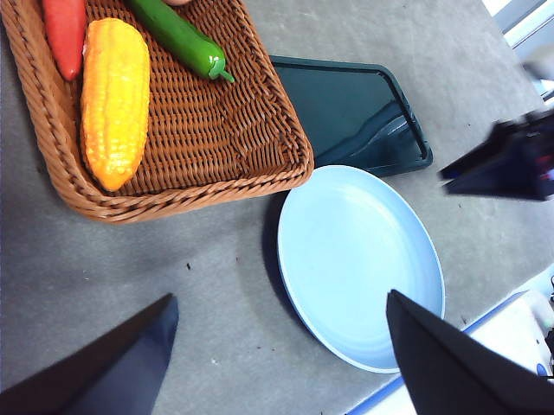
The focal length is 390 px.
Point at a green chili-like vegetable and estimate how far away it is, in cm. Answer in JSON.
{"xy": [183, 39], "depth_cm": 34.8}
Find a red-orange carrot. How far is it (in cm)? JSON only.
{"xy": [65, 29], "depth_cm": 29.2}
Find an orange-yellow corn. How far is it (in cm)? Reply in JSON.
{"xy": [115, 98], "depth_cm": 26.7}
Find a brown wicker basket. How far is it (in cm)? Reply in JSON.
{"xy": [217, 130], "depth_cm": 36.3}
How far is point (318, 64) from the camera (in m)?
0.50
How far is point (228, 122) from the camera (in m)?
0.37
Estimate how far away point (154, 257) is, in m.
0.30
